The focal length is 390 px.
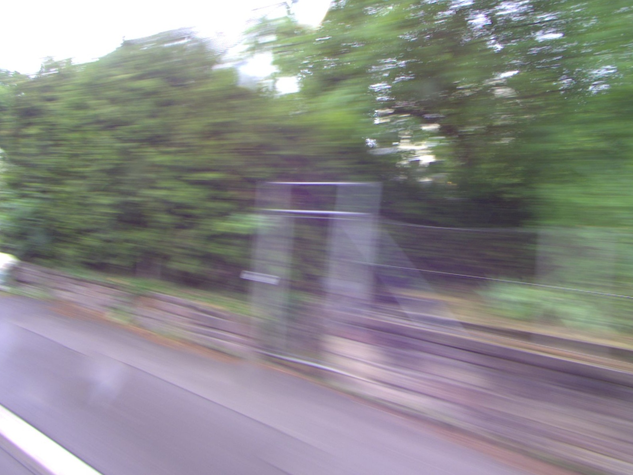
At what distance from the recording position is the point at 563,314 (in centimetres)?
556

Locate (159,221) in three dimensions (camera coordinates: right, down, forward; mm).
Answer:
(-2174, -208, 5460)

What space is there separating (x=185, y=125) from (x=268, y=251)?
2151mm

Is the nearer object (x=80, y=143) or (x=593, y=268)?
(x=593, y=268)

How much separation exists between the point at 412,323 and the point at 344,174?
2782mm

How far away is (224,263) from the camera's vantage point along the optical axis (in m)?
5.49

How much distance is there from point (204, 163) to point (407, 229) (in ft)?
16.0

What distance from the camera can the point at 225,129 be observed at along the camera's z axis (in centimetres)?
524

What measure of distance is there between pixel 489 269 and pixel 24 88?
32.6 ft

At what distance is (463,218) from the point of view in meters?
9.50

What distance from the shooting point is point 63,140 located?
21.7 feet

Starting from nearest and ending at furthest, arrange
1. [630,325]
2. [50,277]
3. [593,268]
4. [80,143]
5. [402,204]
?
[630,325], [593,268], [80,143], [50,277], [402,204]

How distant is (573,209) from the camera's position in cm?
596

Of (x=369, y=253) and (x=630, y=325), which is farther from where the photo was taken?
(x=369, y=253)

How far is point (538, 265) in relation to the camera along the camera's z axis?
30.2 ft

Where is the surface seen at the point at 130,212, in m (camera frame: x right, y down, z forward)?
(-2.72, -0.35, 5.81)

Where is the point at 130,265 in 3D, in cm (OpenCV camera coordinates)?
(-289, 43, 614)

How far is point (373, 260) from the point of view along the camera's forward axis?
732 centimetres

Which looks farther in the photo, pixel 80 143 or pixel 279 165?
pixel 80 143

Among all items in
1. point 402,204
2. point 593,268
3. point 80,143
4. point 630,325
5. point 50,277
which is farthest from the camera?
point 402,204

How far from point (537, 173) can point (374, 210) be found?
3297 millimetres

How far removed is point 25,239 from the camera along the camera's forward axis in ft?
23.7

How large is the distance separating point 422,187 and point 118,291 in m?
6.34
